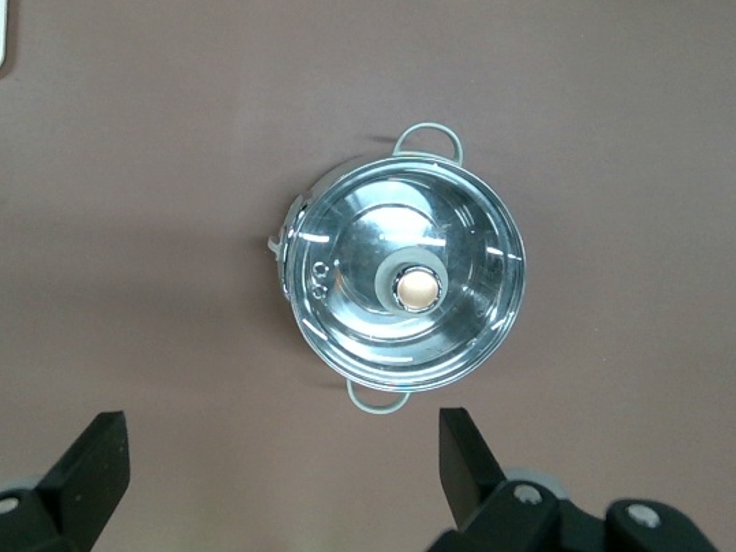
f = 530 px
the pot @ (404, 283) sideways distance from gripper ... Right by 9 cm.
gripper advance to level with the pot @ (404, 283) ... 31 cm.
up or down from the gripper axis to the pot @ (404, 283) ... Down.
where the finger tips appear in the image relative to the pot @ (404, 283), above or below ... Below.
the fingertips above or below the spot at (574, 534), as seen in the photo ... Above.
